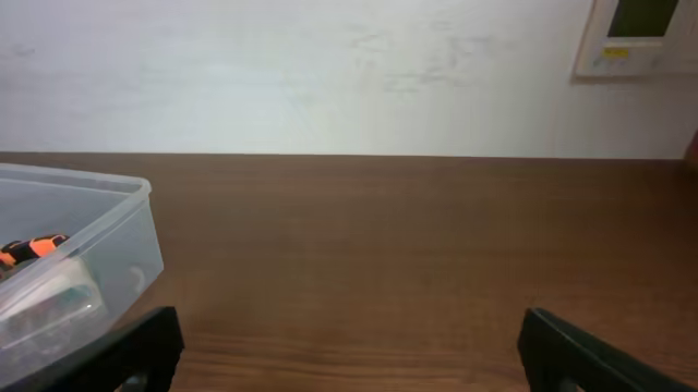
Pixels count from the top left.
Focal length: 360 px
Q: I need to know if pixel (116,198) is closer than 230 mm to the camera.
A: No.
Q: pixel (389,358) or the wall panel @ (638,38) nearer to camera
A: Pixel (389,358) is nearer.
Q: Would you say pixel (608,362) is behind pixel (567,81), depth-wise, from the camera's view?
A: No.
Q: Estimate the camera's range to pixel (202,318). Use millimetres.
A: Approximately 309 mm.
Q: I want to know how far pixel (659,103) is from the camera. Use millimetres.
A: Close to 568 mm.
